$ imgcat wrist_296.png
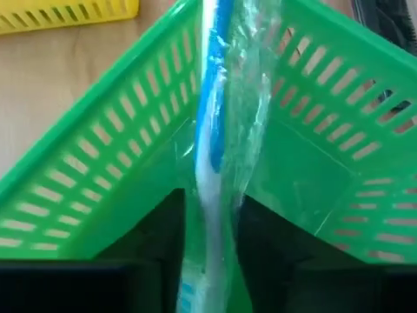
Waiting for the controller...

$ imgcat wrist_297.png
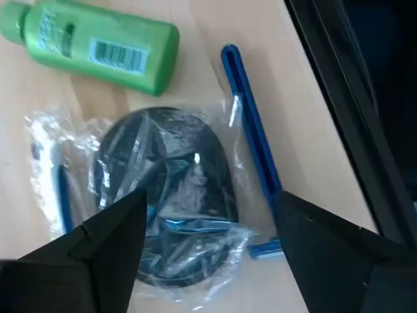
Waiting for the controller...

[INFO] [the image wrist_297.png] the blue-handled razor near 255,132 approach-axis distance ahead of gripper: 61 mm.
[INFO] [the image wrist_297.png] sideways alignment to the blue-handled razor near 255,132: Right 31 mm.
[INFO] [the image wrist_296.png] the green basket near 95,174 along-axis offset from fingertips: 12 mm.
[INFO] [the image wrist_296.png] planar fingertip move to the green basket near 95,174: Left 47 mm / up 9 mm.
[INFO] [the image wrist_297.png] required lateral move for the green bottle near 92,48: Left.
